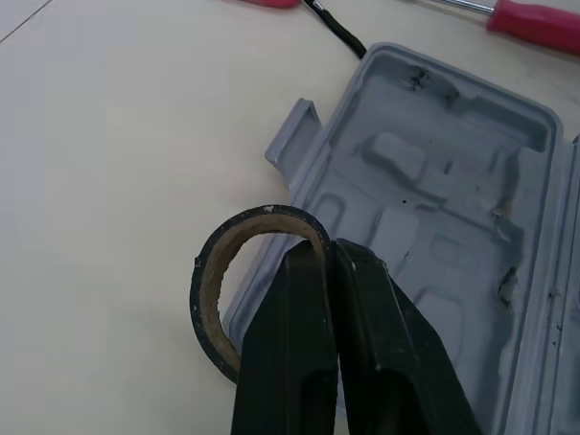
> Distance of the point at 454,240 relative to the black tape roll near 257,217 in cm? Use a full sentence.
Taking depth into account, the black tape roll near 257,217 and the point at 454,240 are 13.5 centimeters apart.
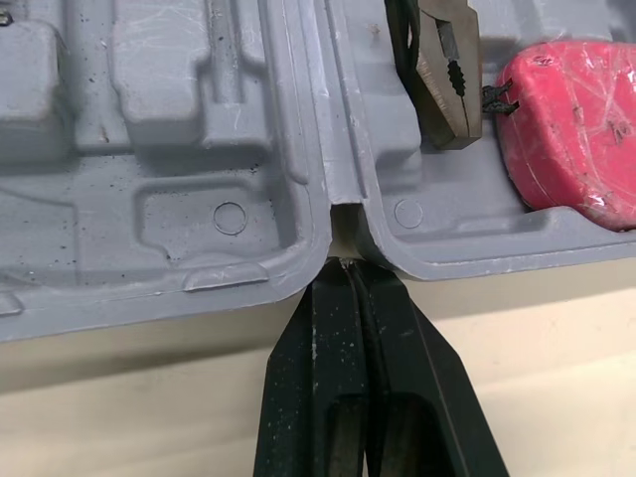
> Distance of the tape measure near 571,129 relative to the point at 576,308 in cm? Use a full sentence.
Taking depth into account, the point at 576,308 and the tape measure near 571,129 are 5.7 centimeters apart.
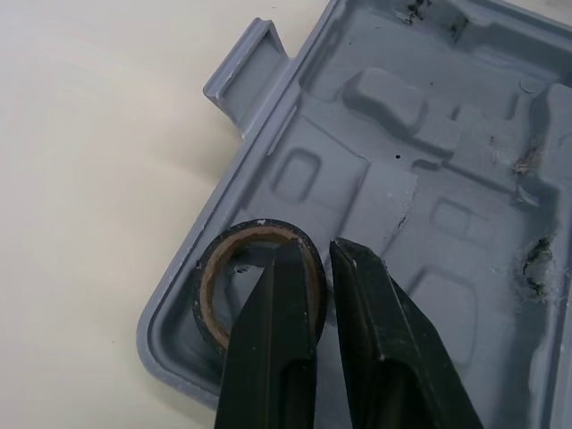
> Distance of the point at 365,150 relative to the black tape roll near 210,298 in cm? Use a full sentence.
Taking depth into account, the black tape roll near 210,298 and the point at 365,150 are 8.2 centimeters apart.
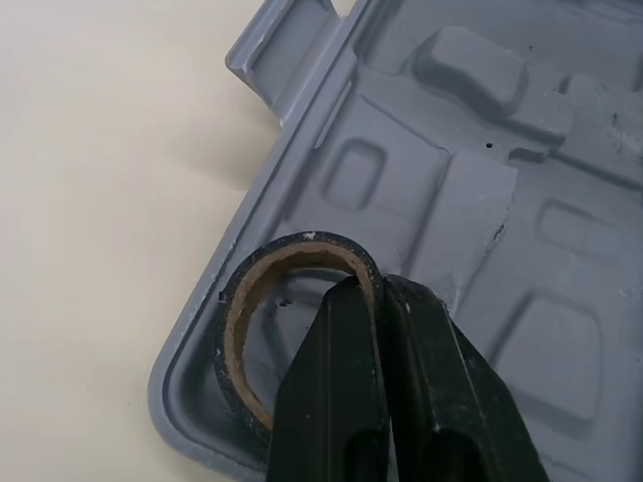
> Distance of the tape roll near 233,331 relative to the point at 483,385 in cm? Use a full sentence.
Taking depth into account, the point at 483,385 and the tape roll near 233,331 are 5.1 centimeters apart.
